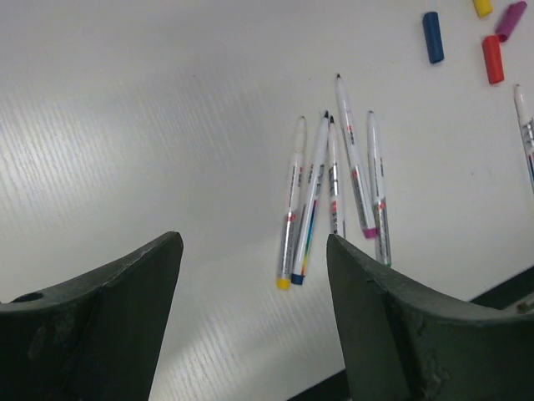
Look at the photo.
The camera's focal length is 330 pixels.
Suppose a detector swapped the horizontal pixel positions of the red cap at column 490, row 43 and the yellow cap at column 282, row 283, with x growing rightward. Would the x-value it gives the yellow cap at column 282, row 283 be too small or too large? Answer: Too large
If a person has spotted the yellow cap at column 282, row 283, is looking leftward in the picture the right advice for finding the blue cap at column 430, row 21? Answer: No
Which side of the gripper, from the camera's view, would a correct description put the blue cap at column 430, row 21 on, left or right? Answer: Right
